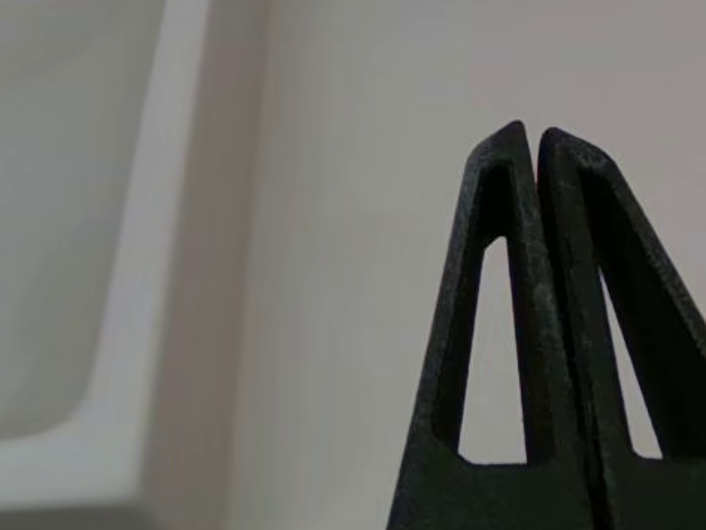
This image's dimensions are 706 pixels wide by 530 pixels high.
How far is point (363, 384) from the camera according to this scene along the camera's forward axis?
0.281 meters

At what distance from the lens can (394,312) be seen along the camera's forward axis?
293 mm

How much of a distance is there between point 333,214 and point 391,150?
32mm

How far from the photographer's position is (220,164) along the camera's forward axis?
0.298m

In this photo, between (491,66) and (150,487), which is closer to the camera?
(150,487)

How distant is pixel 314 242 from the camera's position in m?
0.311

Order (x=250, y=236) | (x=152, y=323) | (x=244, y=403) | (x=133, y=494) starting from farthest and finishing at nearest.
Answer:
(x=250, y=236), (x=244, y=403), (x=152, y=323), (x=133, y=494)

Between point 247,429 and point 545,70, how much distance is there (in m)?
0.164

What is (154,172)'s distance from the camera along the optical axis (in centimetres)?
27.3

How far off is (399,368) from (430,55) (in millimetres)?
128

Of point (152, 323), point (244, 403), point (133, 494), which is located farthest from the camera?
point (244, 403)

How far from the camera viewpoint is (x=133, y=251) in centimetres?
25.7

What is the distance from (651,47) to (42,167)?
0.777 feet

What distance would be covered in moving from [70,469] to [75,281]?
0.428 feet

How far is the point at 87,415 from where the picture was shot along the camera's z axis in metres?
0.229

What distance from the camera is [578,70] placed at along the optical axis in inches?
13.29

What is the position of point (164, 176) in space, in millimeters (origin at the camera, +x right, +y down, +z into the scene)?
(-51, -25, 271)

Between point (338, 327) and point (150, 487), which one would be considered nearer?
point (150, 487)

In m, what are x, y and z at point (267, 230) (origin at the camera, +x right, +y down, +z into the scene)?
(-0.026, -0.011, 0.316)

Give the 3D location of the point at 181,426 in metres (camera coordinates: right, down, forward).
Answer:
(-0.041, 0.039, 0.246)

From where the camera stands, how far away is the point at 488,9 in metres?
0.361

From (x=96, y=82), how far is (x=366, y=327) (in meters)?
0.176

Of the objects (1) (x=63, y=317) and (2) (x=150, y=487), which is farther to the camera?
(1) (x=63, y=317)
